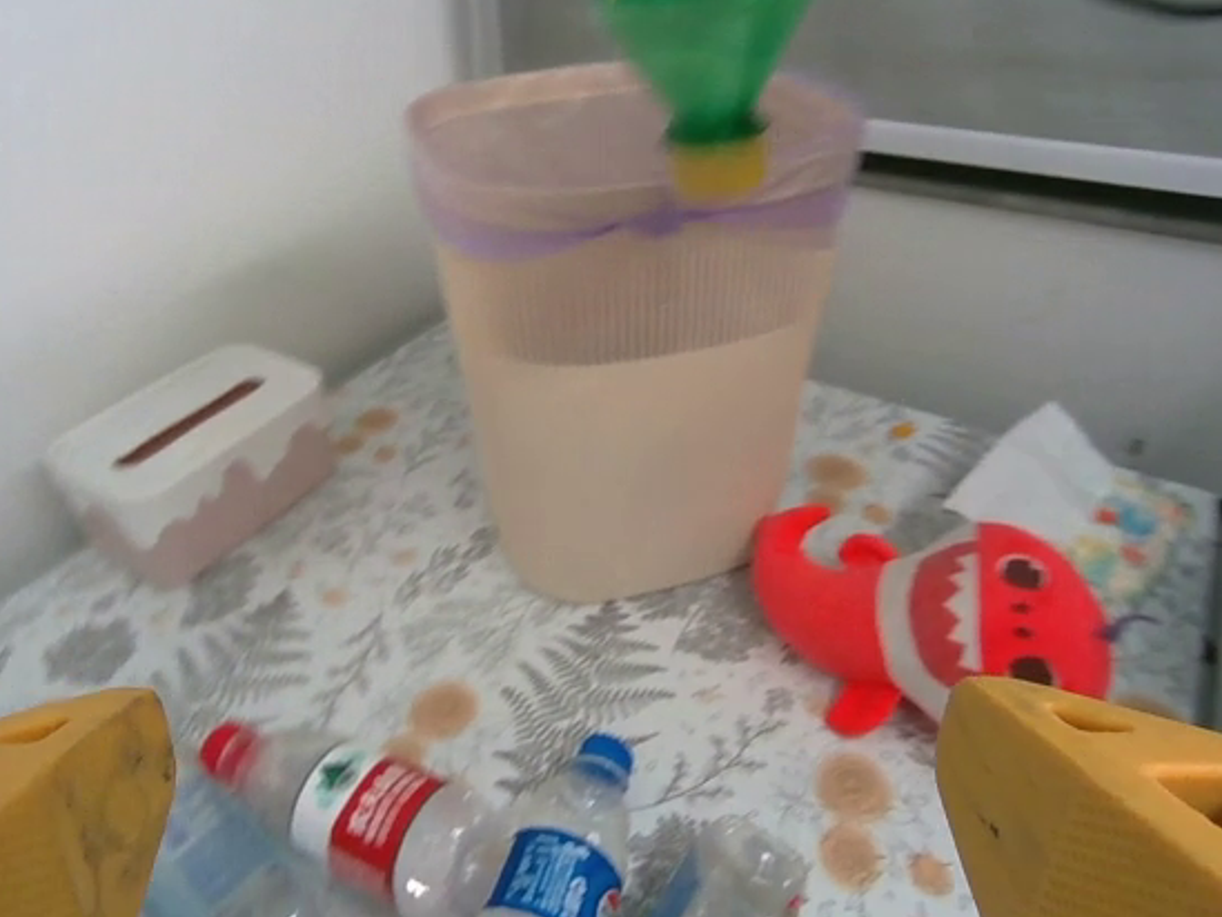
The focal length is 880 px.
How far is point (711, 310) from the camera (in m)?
0.476
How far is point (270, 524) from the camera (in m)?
0.688
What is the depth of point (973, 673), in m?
0.458
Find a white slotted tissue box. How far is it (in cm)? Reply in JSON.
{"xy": [201, 457], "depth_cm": 62.0}
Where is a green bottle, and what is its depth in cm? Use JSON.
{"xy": [702, 21], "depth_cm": 22.9}
